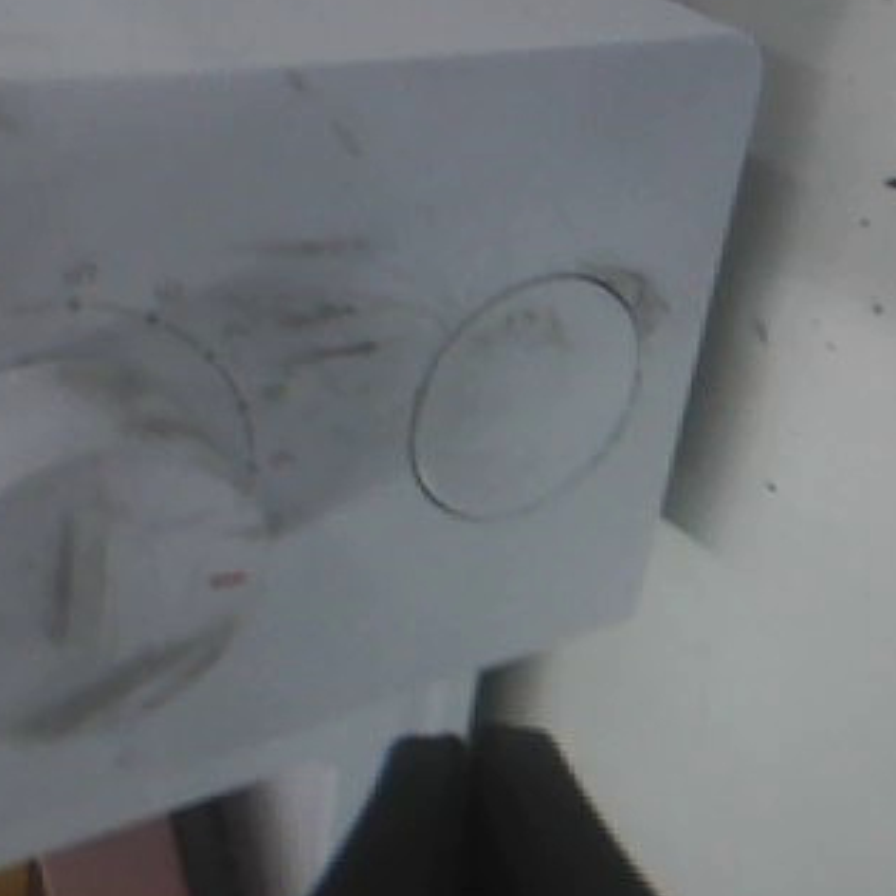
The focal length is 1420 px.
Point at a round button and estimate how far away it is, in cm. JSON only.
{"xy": [524, 396], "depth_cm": 17.8}
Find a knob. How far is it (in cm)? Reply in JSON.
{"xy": [66, 567], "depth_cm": 13.4}
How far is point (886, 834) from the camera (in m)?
0.207
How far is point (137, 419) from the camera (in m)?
0.136
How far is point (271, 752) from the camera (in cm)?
18.7
